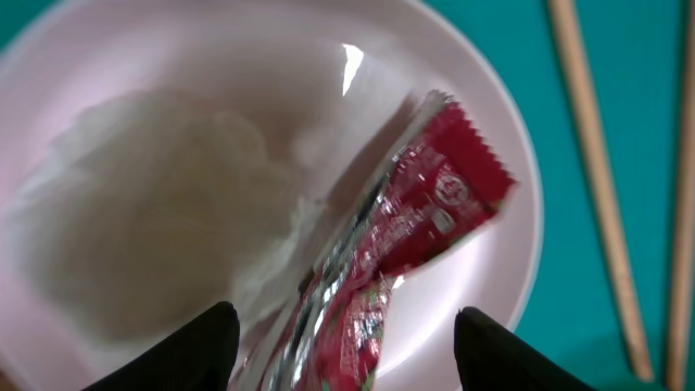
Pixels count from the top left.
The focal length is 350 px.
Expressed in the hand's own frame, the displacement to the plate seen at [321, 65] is one centimetre left, six centimetres up and five centimetres forward.
